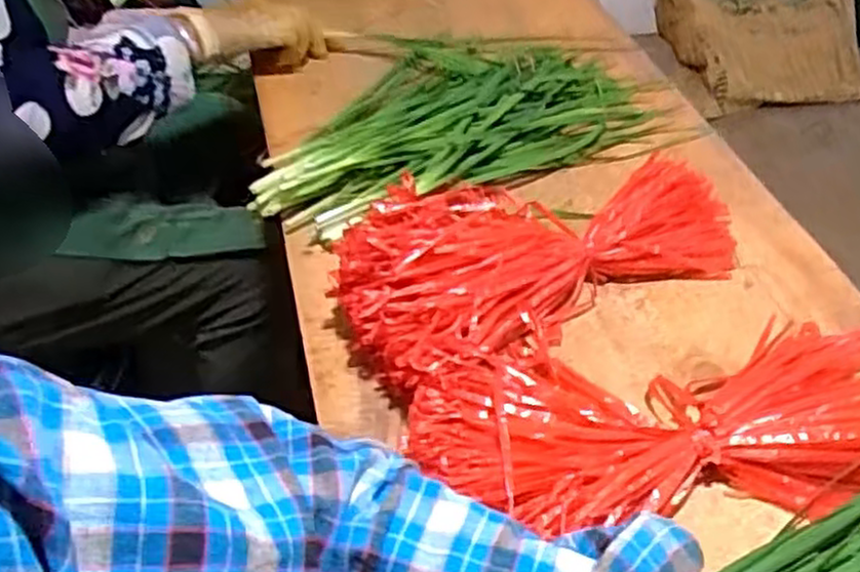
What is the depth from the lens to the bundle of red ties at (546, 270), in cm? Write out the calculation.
Edge pixels: (341, 317), (704, 175)
True size across the view ≈ 32.1 cm
Size in pixels = √((704 - 341)² + (317 - 175)²) = 390 px
Focal length ≈ 780 px
Depth = focal length · true size / size in pixels = 780 · 32.1 / 390 = 64.2 cm
